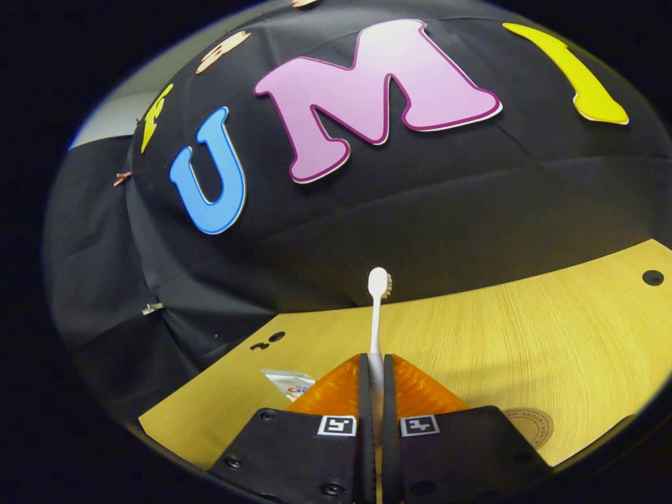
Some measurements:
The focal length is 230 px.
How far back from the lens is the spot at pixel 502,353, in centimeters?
I'd say 19.4 centimeters.
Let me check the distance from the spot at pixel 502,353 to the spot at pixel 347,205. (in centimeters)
Somewhere around 35.0 centimeters.
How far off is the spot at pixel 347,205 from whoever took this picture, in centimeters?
The depth is 38.0 centimeters.
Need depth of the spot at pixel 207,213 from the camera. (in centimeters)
About 51.2 centimeters.
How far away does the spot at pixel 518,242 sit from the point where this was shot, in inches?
The spot at pixel 518,242 sits about 11.3 inches away.
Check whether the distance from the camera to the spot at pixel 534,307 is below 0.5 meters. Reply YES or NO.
YES.
